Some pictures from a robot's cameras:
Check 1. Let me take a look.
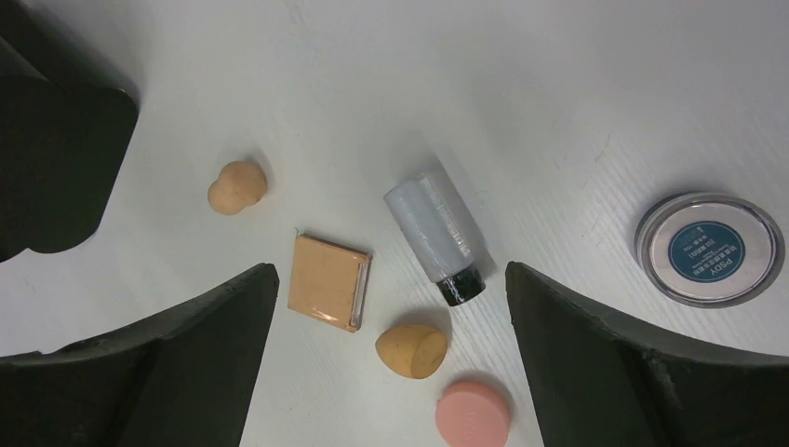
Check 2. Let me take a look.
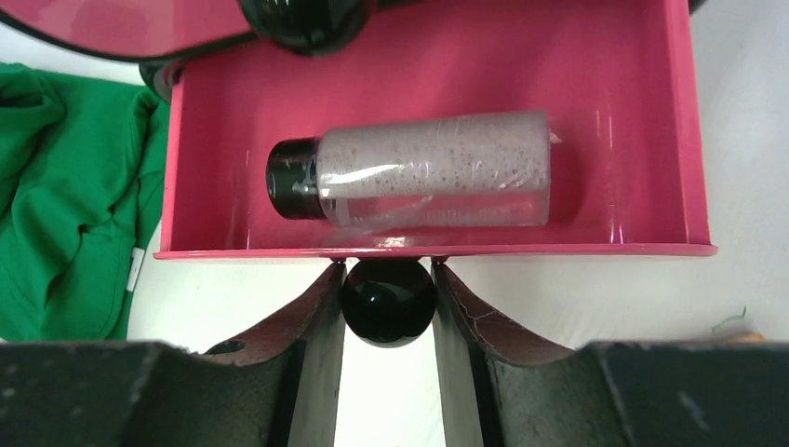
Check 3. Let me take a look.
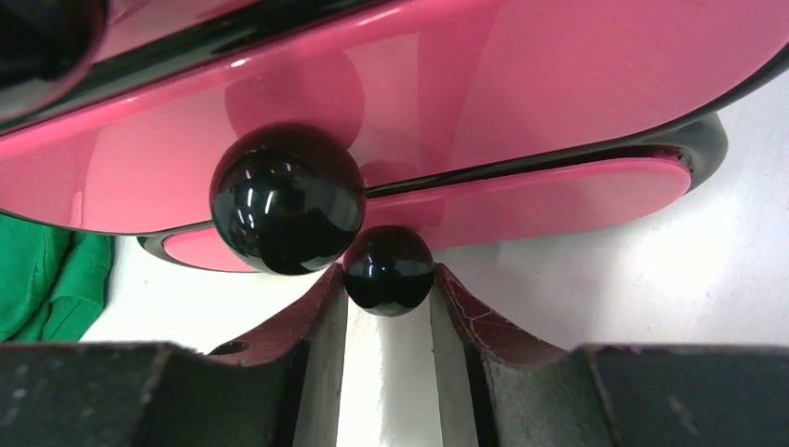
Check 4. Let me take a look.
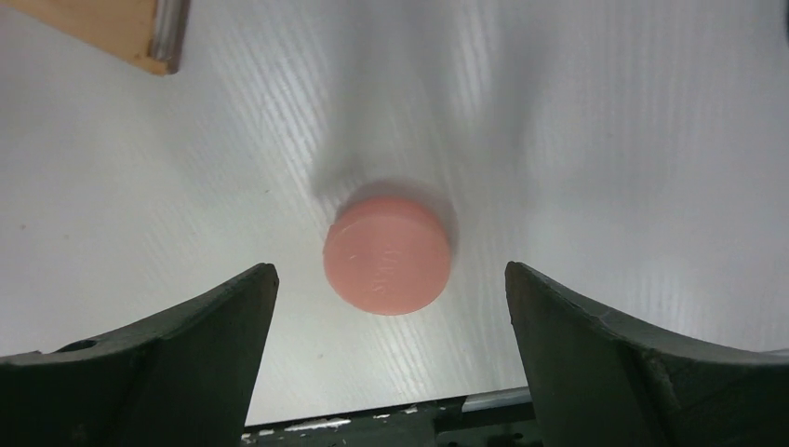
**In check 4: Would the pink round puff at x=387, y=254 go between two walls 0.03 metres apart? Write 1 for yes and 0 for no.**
0

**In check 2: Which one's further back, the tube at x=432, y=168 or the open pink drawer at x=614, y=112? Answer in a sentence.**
Checking the tube at x=432, y=168 against the open pink drawer at x=614, y=112, the farther from the camera turns out to be the open pink drawer.

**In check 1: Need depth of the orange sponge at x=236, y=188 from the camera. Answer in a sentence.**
As far as I can tell, the orange sponge at x=236, y=188 is 0.323 metres from the camera.

